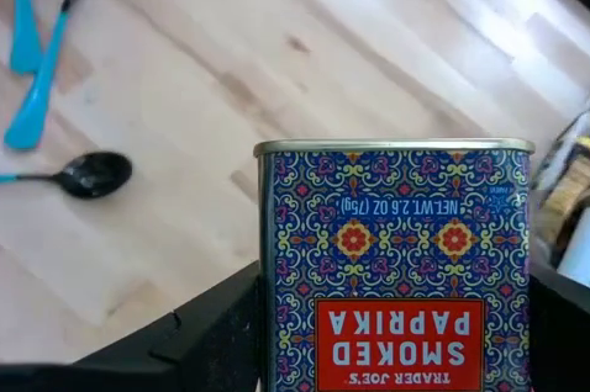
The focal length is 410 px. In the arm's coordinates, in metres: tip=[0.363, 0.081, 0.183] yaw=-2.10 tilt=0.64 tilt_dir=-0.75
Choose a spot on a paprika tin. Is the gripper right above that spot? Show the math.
Paprika tin: at (394, 289)
Where the gripper would land: (395, 281)
Gap right in the picture ≈ -0.005 m
Gap up in the picture ≈ -0.004 m
Picture right, in the arm's axes = (cos(yaw), sin(yaw)) = (cos(-2.10), sin(-2.10)) = (-0.505, -0.863)
Picture up, in the arm's axes = (-sin(yaw), cos(yaw)) = (0.863, -0.505)
Move = gap right · picture right + gap up · picture up = -0.005 · (-0.505, -0.863) + (-0.004) · (0.863, -0.505) = (-0.001, 0.006) m
Target = tip + move = (0.363, 0.081) + (-0.001, 0.006) = (0.362, 0.087) m
Length of the move = √((-0.001)² + 0.006²) = 0.006 m
Lined up (within 0.02 m)? 0.006 < 0.02, so yes
